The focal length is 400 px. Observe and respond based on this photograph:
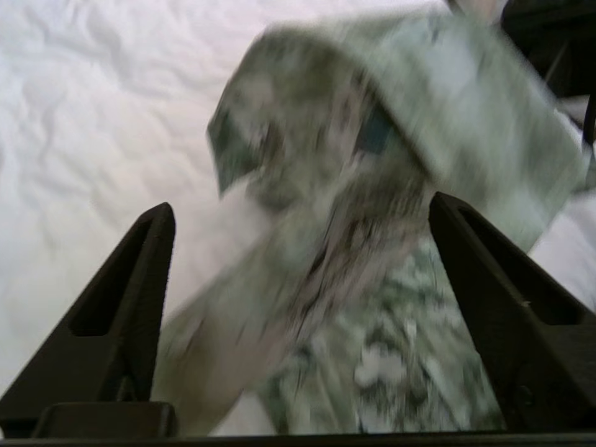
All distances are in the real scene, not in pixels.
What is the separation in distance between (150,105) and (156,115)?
0.017 metres

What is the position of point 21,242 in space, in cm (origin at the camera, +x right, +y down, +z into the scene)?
(-31.8, 2.2, 43.5)

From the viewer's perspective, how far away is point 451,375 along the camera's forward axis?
17.48 inches

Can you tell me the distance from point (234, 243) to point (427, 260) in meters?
0.230

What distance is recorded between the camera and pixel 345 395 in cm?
41.0

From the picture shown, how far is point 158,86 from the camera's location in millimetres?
550

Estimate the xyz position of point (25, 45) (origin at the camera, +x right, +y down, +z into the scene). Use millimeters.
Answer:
(-389, -256, 544)

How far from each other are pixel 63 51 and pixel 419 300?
58.3 cm

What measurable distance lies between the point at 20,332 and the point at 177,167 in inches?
10.00

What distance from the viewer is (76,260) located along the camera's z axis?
0.432 meters

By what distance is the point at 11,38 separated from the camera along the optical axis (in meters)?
0.547

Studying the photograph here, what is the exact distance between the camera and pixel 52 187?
470 mm

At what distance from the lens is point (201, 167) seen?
0.508 m

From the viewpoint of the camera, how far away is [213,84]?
567mm
